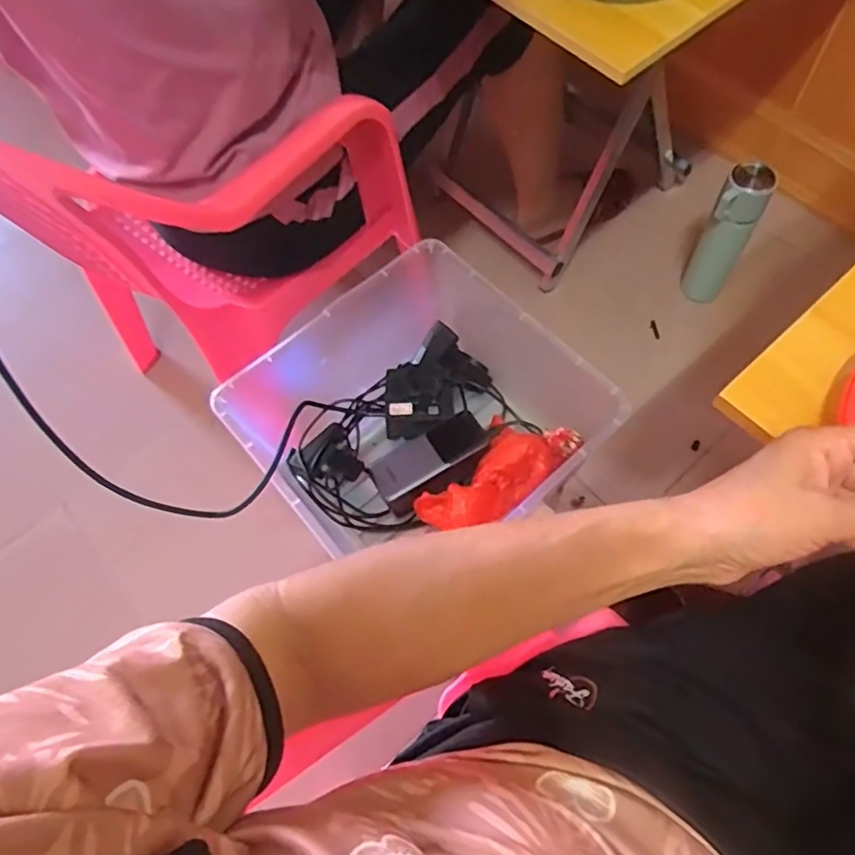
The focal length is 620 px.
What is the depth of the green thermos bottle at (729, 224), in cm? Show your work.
Opposite edges: (761, 163), (691, 301)
True size ~ 24.3 cm
Size in the image = sqrt((761 - 691)**2 + (301 - 163)**2) = 155 px
Depth = focal length * true size / size in the image = 620 * 24.3 / 155 = 97.2 cm
